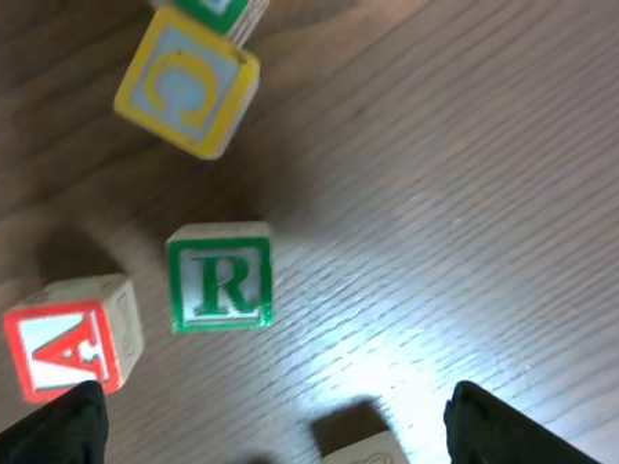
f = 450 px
The lateral shift required before the jaws line up with the cube at pixel column 75, row 351 is 5.7cm left.
The along-axis distance from the fingertips to the cube at pixel column 75, row 351 works out to 3.4cm.
